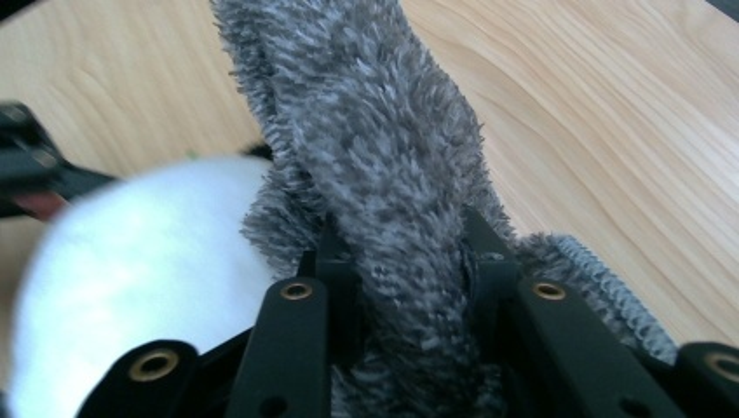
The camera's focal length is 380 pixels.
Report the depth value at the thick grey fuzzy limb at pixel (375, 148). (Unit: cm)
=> 8.4 centimetres
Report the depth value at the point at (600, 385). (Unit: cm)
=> 5.0 centimetres
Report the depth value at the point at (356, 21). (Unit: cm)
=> 9.2 centimetres
